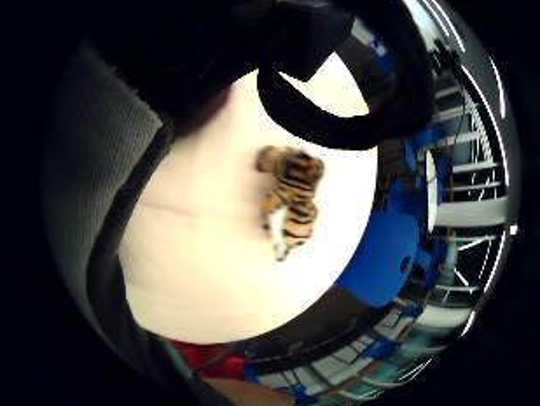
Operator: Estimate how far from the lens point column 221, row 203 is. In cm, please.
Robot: about 19.2 centimetres
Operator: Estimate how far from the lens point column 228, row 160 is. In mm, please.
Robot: about 189 millimetres
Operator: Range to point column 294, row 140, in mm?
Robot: about 221 millimetres
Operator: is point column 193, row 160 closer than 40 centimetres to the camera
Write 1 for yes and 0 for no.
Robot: 1
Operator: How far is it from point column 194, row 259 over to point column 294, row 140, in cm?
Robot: about 26.3 centimetres
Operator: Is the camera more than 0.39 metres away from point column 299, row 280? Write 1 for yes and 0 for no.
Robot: 0
